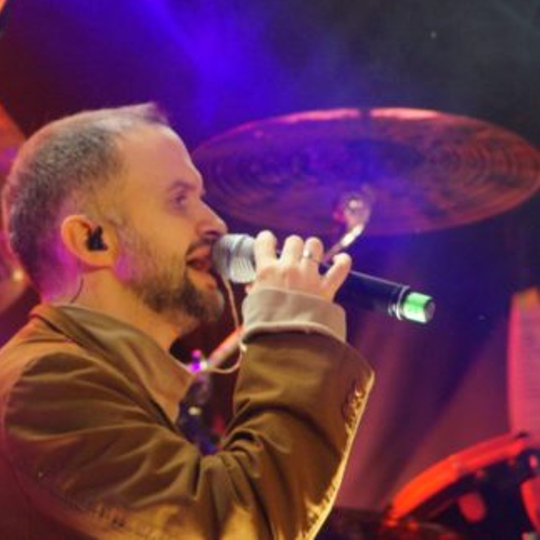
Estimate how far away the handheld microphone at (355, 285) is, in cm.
880.0
